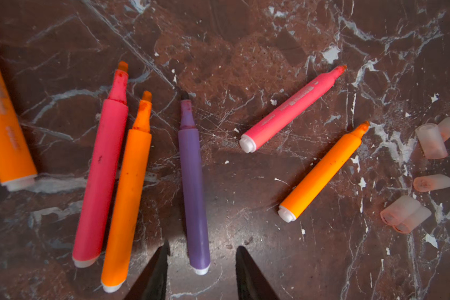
1. Is a rightward sweep from the image centre the one that risks meeting the orange pen seen at x=126, y=206?
No.
2. Want the orange pen seen at x=126, y=206 farther from the image centre? Push it from which side, right or left?
Right.
3. If you spun the picture half a turn, which of the pink pen seen at x=264, y=130 or the purple pen seen at x=198, y=244 would sit higher in the frame?
The purple pen.
4. Trimming the image upward from its lower edge, which of the pink pen seen at x=264, y=130 or the orange pen seen at x=126, y=206 is the last to be trimmed off?
The pink pen.
